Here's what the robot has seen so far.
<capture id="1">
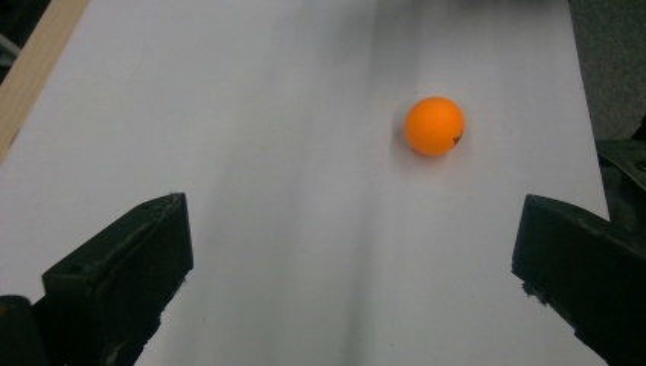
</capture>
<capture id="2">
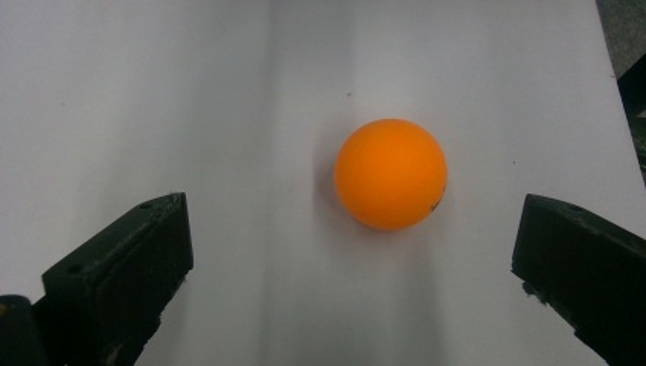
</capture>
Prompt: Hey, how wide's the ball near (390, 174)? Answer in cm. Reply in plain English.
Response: It measures about 3.8 cm.

